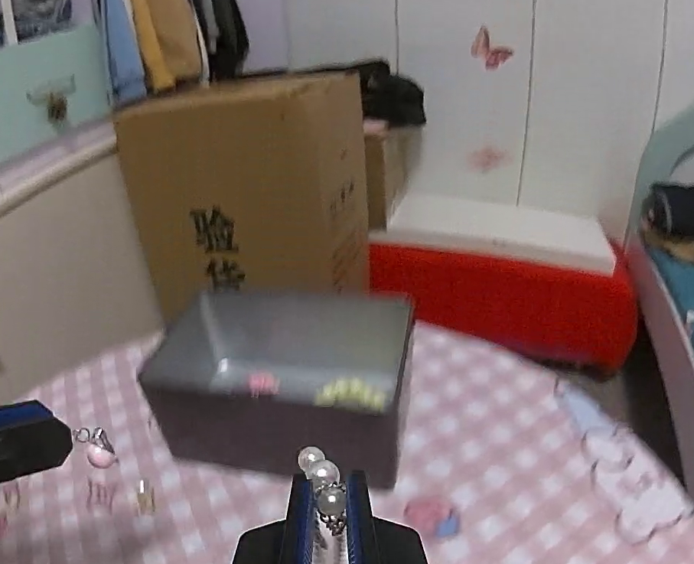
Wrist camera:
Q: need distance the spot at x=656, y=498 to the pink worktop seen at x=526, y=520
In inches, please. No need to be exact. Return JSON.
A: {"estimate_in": 4}
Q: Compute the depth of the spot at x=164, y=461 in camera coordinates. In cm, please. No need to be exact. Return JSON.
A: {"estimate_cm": 27}
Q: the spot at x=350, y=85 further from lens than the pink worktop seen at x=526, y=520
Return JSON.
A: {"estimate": true}
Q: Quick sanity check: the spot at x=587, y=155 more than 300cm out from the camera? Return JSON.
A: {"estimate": false}
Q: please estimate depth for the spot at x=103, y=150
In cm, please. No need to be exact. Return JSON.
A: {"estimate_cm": 90}
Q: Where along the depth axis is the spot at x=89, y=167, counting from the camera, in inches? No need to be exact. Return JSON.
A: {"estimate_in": 34}
